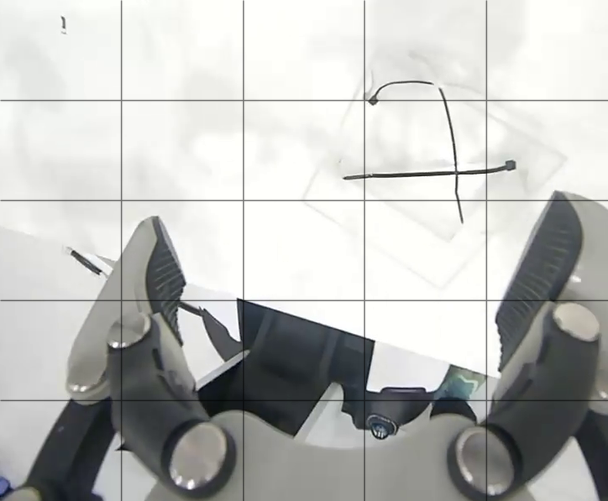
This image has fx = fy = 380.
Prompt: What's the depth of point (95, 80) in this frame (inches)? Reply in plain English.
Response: The picture puts point (95, 80) at a depth of 10.9 in.

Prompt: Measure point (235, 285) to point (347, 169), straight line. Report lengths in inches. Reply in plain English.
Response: The vector from point (235, 285) to point (347, 169) has a length of 6.3 in.

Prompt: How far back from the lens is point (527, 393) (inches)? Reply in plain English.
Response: Point (527, 393) lies at roughly 2.6 in from the camera.

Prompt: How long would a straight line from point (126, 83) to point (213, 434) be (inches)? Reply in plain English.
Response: Measured point to point, point (126, 83) and point (213, 434) are 10.7 in apart.

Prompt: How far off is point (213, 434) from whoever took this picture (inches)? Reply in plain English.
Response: The camera sees point (213, 434) at a depth of 2.6 in.

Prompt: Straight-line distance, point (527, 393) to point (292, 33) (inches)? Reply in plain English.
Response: Measured point to point, point (527, 393) and point (292, 33) are 7.9 in apart.

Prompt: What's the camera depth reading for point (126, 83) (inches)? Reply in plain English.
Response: The range from the camera to point (126, 83) is 10.5 in.

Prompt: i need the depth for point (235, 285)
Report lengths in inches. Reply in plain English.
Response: Judging by eye, point (235, 285) is 13.4 in from the camera.

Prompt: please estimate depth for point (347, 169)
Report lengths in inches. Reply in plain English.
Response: Judging by eye, point (347, 169) is 9.1 in from the camera.

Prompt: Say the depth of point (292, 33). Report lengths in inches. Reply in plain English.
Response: Point (292, 33) sits 7.7 in from the camera.

